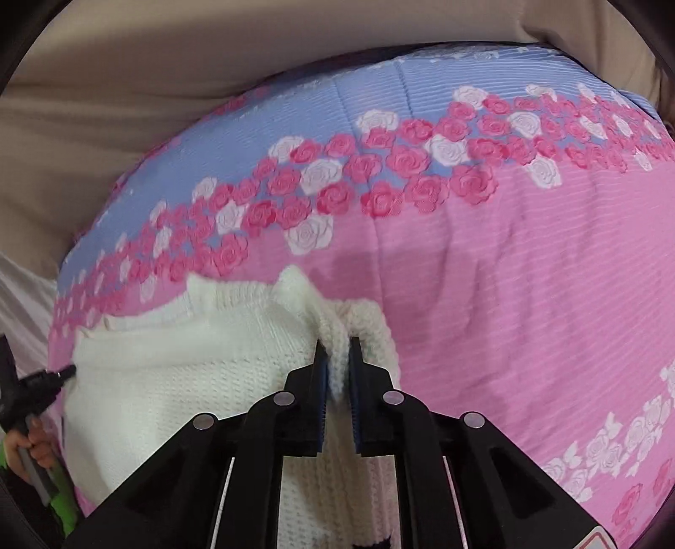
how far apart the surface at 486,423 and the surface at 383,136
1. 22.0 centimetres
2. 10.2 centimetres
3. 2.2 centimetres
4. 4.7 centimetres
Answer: 1
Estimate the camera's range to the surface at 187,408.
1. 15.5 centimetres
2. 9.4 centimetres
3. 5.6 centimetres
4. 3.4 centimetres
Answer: 1
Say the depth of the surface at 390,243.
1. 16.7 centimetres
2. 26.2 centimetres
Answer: 1
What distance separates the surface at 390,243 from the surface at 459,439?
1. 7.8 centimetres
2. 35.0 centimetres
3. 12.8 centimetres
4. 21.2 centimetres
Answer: 3
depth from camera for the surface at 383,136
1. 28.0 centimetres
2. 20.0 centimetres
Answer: 2
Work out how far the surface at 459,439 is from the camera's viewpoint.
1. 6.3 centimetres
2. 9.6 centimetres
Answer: 1
